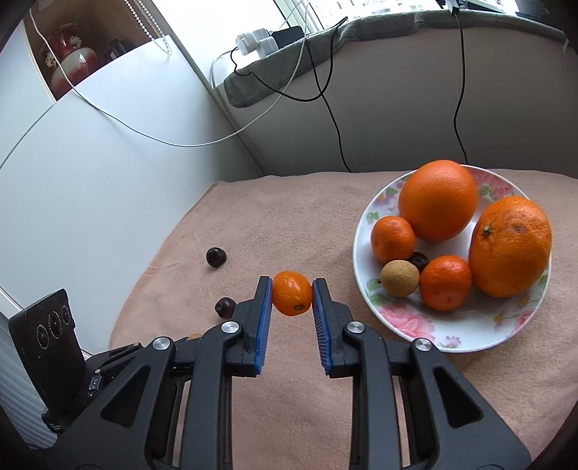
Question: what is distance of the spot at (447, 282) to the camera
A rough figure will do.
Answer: 0.12 m.

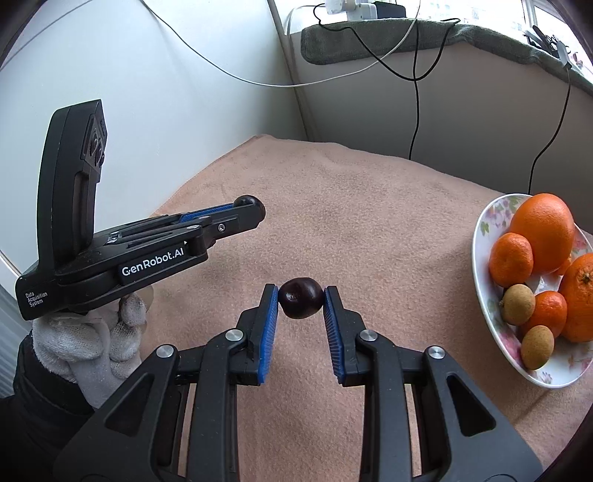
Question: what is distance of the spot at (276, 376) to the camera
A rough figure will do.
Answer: 0.13 m.

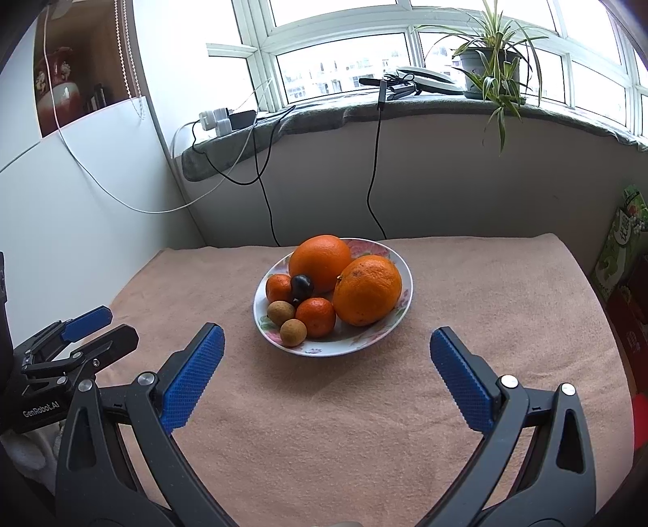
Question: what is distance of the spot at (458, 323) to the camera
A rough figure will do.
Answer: 0.23 m.

